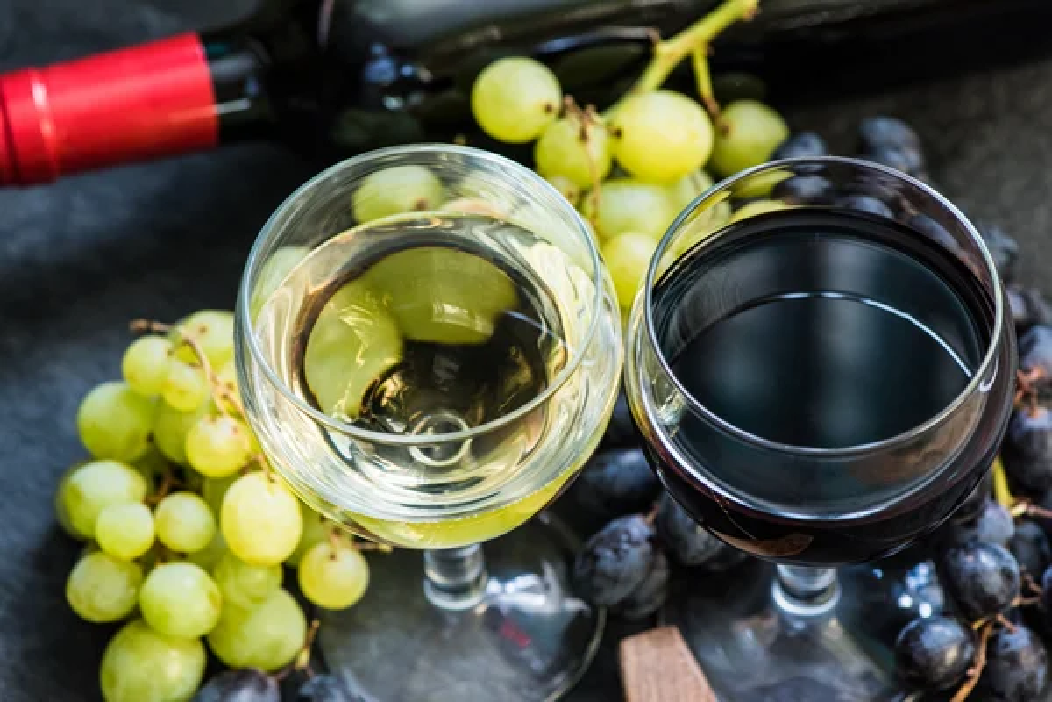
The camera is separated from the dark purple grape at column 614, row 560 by 0.46 metres.
